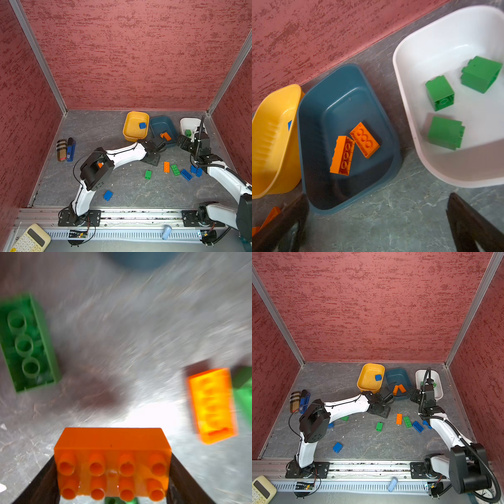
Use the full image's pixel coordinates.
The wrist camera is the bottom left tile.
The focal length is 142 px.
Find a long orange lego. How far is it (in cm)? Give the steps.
Location: (112, 448)
Edges: (56, 464), (170, 465)
Size in pixels = √((170 - 56)² + (465 - 464)²) = 114 px
Real size ≈ 5.9 cm
Depth = focal length · real size / size in pixels = 142 · 5.9 / 114 = 7.3 cm
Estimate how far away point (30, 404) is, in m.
0.13
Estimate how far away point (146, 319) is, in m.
0.13
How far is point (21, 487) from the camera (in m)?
0.14
